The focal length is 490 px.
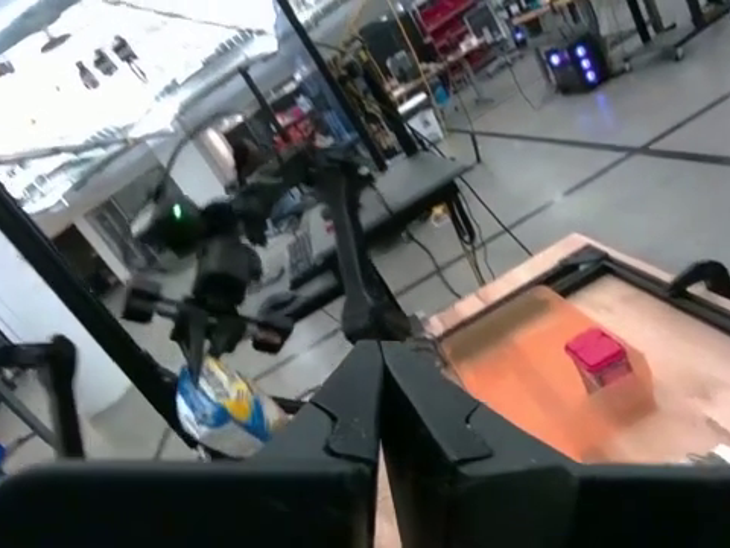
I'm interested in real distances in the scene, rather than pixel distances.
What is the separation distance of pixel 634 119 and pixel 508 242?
1.58 m

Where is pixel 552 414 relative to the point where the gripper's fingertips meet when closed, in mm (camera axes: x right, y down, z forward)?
(233, 159, 529)

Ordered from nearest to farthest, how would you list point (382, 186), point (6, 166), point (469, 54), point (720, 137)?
point (382, 186)
point (720, 137)
point (6, 166)
point (469, 54)

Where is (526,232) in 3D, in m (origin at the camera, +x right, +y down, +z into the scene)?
(1.005, -0.261, 3.151)

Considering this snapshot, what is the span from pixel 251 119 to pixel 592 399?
4868 mm

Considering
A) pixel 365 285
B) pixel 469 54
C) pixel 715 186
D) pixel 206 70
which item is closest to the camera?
pixel 365 285

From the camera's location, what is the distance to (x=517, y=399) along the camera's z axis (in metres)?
0.69

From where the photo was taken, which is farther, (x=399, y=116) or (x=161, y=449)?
(x=161, y=449)

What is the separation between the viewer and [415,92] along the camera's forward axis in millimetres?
5205

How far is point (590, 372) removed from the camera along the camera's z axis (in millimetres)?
556

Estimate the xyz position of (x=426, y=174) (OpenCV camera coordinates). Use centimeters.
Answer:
(16.9, -27.7, 139.3)

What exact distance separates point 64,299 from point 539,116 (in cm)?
518.0

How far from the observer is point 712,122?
3.13m

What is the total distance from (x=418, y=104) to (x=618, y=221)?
3065 millimetres

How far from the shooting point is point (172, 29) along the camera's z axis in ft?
14.56

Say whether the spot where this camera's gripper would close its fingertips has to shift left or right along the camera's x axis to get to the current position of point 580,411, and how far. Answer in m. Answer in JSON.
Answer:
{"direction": "right", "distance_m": 0.258}

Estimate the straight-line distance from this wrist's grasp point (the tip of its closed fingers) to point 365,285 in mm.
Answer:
690

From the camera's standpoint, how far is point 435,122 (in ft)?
17.67

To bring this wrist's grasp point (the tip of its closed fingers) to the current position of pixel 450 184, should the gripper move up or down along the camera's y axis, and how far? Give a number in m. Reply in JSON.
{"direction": "up", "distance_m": 0.248}

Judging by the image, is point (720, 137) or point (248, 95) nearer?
point (720, 137)

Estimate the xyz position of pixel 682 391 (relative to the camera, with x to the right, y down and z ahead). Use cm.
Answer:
(35.4, 13.2, 57.0)

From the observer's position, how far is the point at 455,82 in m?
5.43

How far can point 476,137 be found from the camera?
5362mm

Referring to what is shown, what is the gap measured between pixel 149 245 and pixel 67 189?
4610 mm

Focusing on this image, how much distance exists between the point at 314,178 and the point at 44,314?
387.8cm

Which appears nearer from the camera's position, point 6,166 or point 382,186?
point 382,186

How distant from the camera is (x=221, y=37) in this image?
462.2 cm
